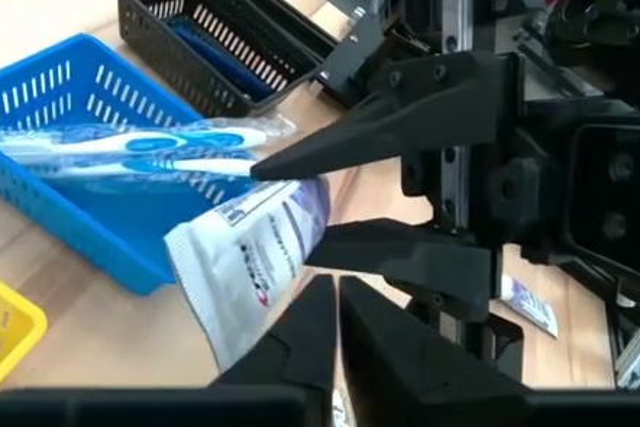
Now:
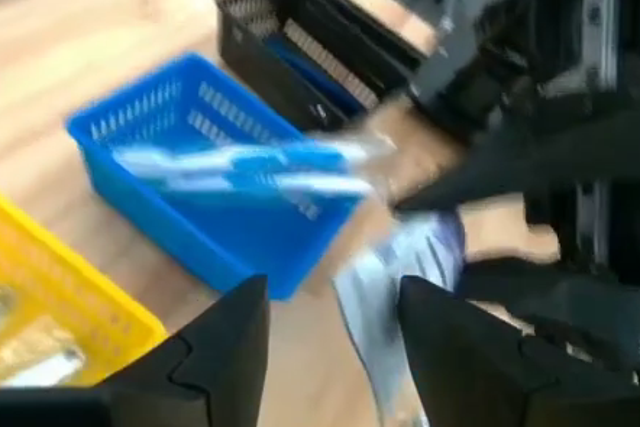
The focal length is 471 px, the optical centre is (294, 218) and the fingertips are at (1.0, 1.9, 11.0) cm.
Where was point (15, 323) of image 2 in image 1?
out of view
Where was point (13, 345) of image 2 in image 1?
out of view
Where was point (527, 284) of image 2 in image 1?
[391, 253]
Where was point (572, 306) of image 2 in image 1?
[429, 267]
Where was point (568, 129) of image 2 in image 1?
[427, 96]
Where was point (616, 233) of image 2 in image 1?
[473, 198]
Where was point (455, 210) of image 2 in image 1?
[318, 177]
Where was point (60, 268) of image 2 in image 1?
out of view
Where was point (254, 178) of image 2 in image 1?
[152, 163]
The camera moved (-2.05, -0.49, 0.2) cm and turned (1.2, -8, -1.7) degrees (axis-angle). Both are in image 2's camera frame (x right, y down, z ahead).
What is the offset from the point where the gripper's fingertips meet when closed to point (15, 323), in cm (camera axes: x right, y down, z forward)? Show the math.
Match in image 1: out of view, so can't triangulate
Depth ≈ 23.5 cm
Right of the camera ≈ -14.1 cm
Down from the camera ≈ 5.3 cm
Offset = (right, down, depth) - fingertips = (-14.1, 5.3, 23.5) - (1.0, 1.9, 11.0) = (-15.1, 3.4, 12.5) cm
Would the fingertips close on that exact spot? no
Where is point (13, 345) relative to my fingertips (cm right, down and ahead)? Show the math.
Match in image 1: out of view, so can't triangulate
Depth ≈ 23.0 cm
Right of the camera ≈ -13.9 cm
Down from the camera ≈ 6.3 cm
Offset = (right, down, depth) - fingertips = (-13.9, 6.3, 23.0) - (1.0, 1.9, 11.0) = (-14.9, 4.4, 12.0) cm
Would the fingertips close on that exact spot? no
